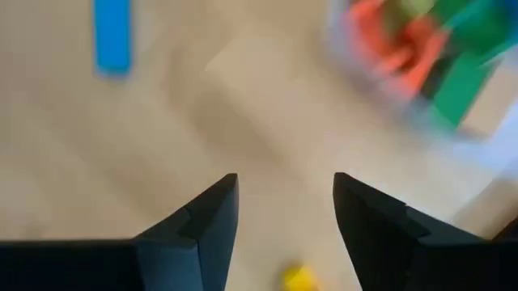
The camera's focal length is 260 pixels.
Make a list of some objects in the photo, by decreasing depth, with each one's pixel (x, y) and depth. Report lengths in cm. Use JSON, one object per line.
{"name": "clear plastic container", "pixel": [498, 153], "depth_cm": 24.4}
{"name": "blue block", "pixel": [112, 18], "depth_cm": 22.0}
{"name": "beige wooden block", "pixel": [492, 103], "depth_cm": 21.4}
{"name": "green block", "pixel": [460, 86], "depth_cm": 20.6}
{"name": "orange plastic toy", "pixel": [412, 55], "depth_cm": 20.5}
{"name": "green block", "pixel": [483, 28], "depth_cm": 20.5}

